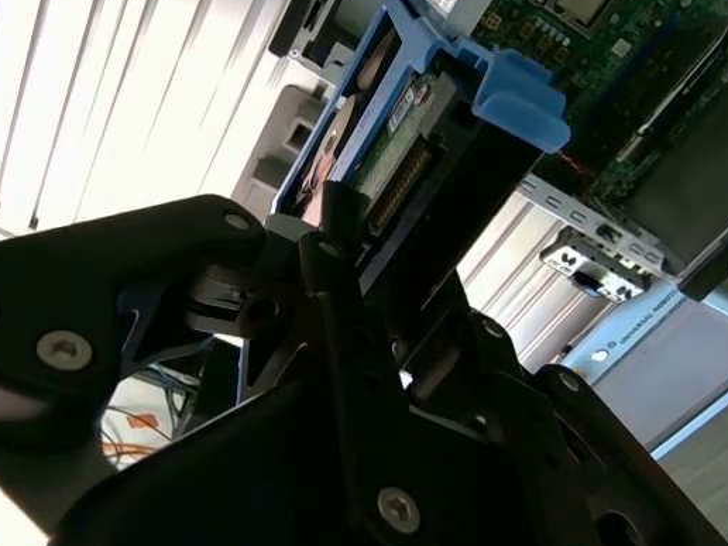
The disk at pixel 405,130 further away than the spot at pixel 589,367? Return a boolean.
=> false
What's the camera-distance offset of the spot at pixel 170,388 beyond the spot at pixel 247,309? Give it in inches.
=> 57.9 inches
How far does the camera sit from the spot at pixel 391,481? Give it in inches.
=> 2.8 inches
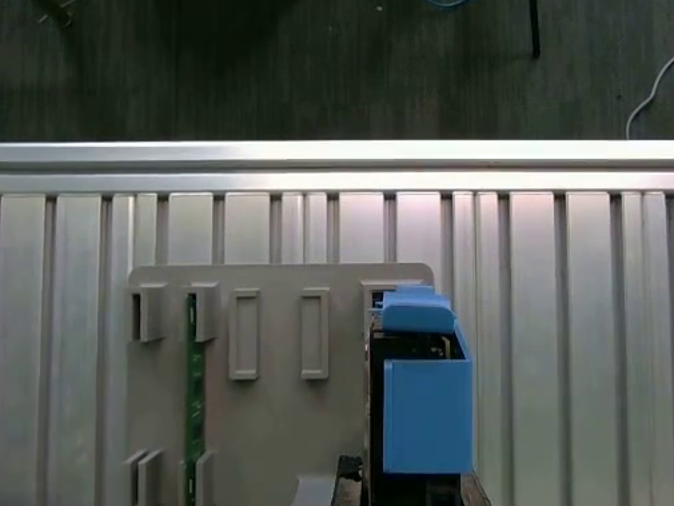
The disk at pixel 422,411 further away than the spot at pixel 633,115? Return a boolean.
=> false
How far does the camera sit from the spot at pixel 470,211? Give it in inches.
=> 14.4 inches
